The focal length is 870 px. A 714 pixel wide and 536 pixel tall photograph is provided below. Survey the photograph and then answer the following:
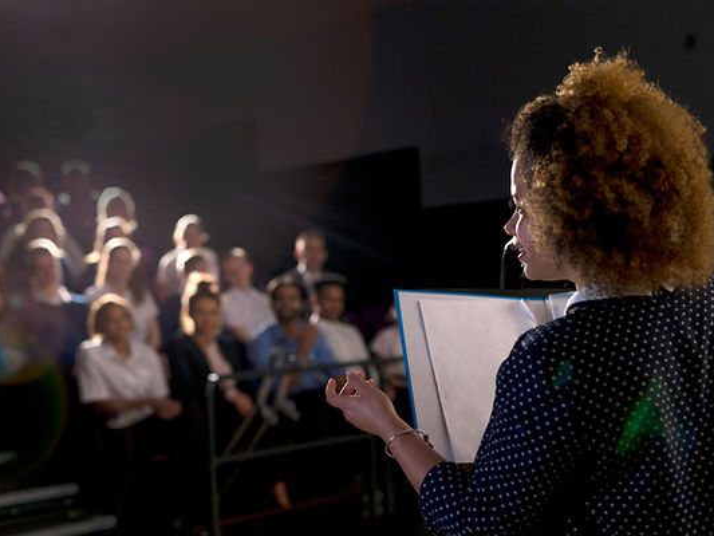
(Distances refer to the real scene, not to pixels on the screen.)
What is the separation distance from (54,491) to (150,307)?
3.68 ft

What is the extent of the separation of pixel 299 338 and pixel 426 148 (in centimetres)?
214

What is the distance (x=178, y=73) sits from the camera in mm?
7879

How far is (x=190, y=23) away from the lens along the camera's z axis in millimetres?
7380

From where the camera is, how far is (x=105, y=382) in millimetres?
3775

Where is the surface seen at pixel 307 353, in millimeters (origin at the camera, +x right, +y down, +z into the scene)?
(-253, 434, 4417)

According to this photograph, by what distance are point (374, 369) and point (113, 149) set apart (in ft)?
15.4

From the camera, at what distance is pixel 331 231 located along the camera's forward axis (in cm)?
716

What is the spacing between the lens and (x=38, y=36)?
24.3ft

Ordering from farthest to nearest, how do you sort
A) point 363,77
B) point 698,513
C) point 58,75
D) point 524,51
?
1. point 58,75
2. point 363,77
3. point 524,51
4. point 698,513

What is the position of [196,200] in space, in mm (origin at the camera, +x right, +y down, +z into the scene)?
(-1487, -626, 8004)

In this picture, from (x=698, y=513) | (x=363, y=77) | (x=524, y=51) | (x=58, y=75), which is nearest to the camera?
(x=698, y=513)

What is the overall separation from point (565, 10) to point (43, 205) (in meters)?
3.22

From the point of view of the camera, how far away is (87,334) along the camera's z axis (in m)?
4.17

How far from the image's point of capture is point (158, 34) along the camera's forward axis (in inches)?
295

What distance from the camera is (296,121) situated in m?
7.33

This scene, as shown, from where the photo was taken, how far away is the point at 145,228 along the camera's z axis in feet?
25.5

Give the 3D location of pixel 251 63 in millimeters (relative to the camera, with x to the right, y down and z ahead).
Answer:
(-924, -1783, 7556)

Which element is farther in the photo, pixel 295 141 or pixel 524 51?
pixel 295 141

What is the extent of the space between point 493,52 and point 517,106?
0.34 metres

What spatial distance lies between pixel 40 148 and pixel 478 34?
448 centimetres

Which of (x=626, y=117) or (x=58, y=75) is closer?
(x=626, y=117)
